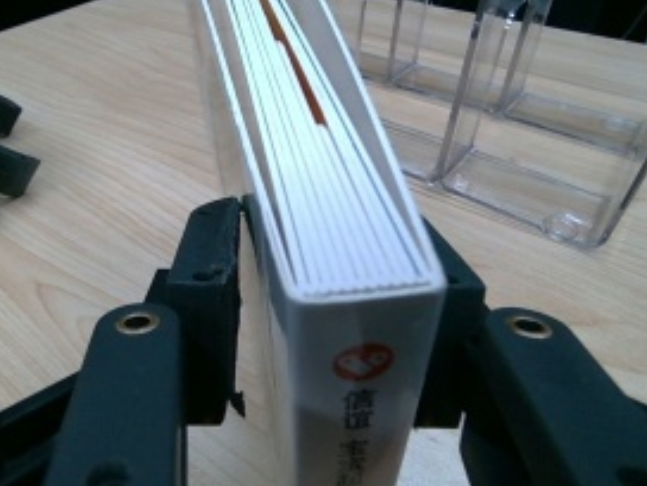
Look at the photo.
### the depth at the spot @ (519, 96)? I need it in millimetres. No need to be exact.
364 millimeters

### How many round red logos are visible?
One

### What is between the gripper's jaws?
A thick white book

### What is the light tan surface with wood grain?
A table top

